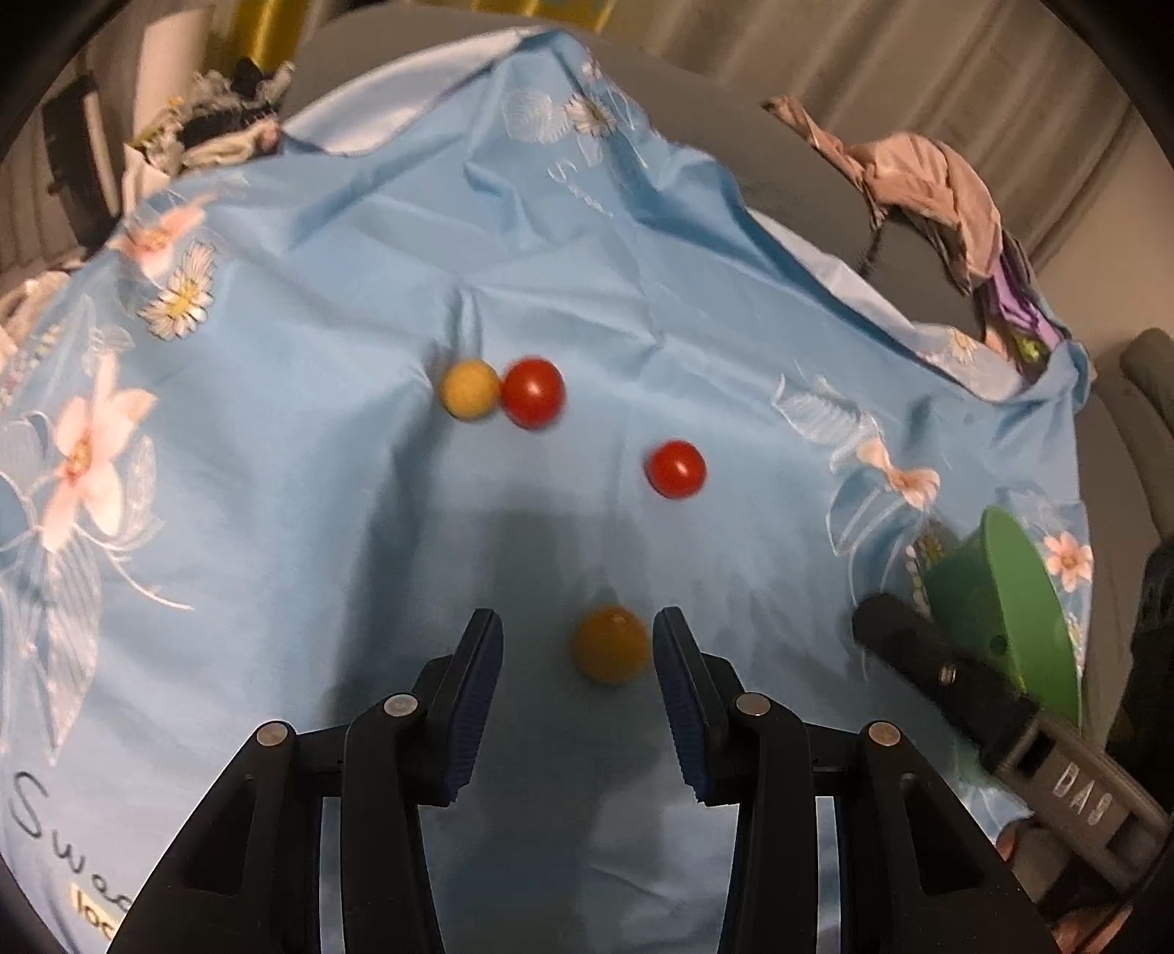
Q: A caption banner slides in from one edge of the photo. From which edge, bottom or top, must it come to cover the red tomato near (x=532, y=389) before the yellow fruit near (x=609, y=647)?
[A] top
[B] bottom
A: A
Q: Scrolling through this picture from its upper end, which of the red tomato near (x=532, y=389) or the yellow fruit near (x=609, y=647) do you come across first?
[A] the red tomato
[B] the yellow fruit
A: A
